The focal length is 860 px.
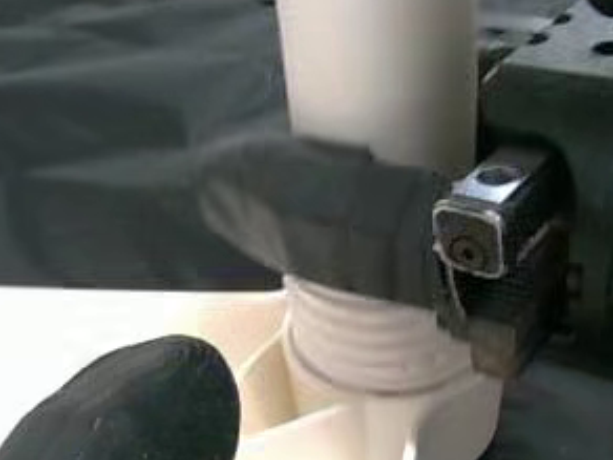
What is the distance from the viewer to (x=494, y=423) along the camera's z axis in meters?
0.21

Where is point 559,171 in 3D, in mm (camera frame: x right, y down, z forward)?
(38, -9, 127)

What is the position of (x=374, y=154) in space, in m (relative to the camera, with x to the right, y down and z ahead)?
(0.012, -0.013, 0.150)

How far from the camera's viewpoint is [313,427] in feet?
0.63

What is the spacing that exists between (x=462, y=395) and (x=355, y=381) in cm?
2.6

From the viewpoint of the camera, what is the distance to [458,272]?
12.9cm

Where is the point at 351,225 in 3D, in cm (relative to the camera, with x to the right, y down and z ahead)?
(0.8, -0.1, 14.6)

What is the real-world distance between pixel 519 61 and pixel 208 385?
0.07 meters

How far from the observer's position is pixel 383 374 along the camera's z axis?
0.18m

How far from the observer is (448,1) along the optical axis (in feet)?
0.47

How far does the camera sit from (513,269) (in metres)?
0.12

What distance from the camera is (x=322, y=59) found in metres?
0.15

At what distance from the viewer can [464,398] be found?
19.0 cm

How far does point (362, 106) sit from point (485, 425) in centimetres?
9.4

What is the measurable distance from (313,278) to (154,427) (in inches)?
3.28

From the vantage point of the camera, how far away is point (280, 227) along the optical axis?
15.8 cm
